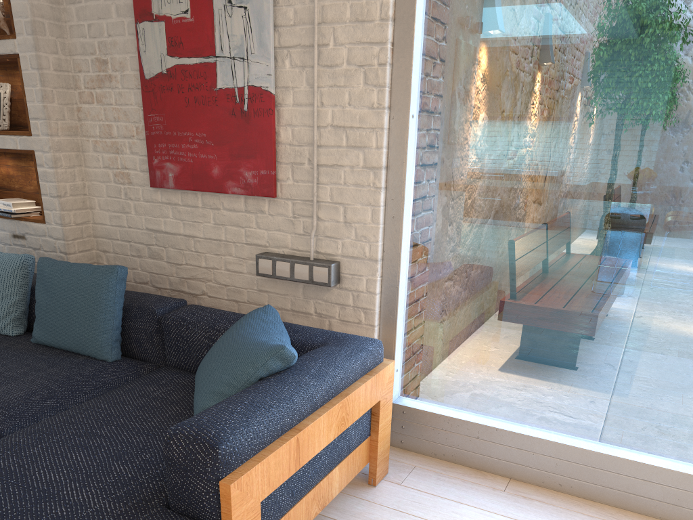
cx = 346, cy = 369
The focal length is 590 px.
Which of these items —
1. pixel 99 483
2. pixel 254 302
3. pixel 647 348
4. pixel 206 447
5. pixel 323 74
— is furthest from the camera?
pixel 254 302

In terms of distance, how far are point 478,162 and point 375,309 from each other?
0.73 metres

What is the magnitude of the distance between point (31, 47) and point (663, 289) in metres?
3.01

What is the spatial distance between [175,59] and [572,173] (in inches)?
70.3

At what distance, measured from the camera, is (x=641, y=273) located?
2146 mm

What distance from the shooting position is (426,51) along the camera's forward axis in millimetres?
2249

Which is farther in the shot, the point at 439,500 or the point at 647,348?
the point at 439,500

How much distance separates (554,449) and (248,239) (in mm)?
1667

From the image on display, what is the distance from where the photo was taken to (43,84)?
2.87 meters

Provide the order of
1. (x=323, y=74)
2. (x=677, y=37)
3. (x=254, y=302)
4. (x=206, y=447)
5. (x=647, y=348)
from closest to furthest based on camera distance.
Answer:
(x=206, y=447), (x=677, y=37), (x=647, y=348), (x=323, y=74), (x=254, y=302)

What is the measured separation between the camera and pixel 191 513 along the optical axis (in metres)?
1.63

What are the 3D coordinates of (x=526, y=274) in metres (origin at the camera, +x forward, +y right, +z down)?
(2.34, 0.72, -0.38)

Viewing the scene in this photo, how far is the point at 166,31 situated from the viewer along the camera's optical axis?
2607 mm

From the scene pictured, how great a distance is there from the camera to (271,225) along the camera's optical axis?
271 centimetres

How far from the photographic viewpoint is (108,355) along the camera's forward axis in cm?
259

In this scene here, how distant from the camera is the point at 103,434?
1986 millimetres

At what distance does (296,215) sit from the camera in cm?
263

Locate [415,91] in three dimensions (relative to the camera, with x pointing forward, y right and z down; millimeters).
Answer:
(2302, 271, -1085)

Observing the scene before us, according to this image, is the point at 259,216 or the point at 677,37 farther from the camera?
the point at 259,216

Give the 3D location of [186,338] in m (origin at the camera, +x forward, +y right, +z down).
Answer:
(2.55, -0.69, -0.14)

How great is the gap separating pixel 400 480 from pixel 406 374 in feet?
1.63

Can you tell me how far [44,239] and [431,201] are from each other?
2151 millimetres

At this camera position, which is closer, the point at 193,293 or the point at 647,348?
the point at 647,348
